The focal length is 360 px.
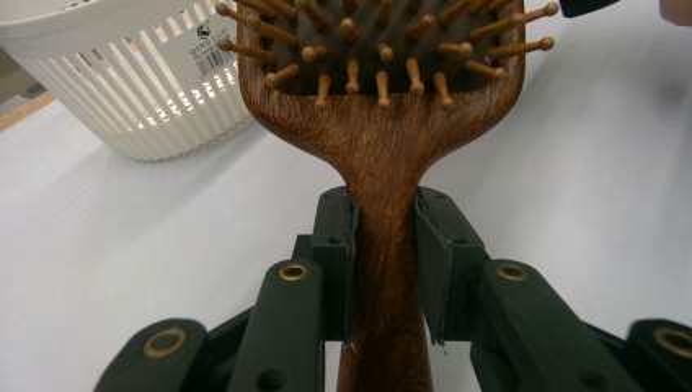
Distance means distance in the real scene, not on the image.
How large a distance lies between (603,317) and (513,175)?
76 millimetres

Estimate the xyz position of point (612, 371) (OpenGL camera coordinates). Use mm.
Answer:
(34, -22, -45)

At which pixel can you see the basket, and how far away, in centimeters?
(129,90), 20.2 centimeters

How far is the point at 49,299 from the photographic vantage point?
0.622 feet

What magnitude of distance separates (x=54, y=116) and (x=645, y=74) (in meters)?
0.459

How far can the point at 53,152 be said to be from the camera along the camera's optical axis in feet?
0.930

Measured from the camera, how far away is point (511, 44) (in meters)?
0.087

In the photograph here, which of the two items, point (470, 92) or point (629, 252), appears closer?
point (470, 92)

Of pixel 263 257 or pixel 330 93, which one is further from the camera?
pixel 263 257

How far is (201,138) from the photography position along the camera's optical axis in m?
0.237

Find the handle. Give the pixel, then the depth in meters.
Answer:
(384, 270), 0.081 meters

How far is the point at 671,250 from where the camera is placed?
0.468 ft

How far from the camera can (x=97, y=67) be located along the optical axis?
187 millimetres

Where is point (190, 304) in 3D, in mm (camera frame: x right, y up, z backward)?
(-76, -53, -171)

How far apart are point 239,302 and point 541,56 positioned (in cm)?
24.5

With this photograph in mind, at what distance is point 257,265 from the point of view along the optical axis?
0.178 meters

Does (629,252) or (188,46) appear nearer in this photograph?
(629,252)

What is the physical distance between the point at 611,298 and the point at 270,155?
19.0cm

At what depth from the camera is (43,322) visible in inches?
7.14
